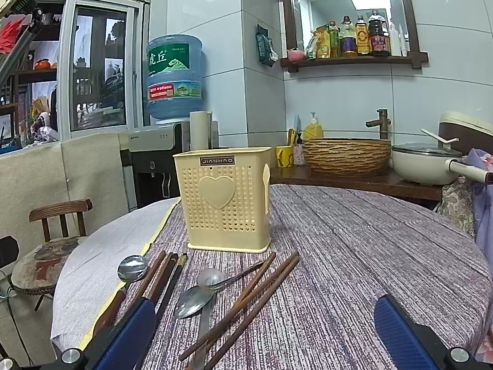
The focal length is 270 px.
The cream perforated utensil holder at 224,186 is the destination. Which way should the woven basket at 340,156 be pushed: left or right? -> Left
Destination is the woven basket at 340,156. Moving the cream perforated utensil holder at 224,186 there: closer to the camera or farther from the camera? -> Farther
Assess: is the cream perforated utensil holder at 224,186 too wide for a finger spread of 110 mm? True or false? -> True
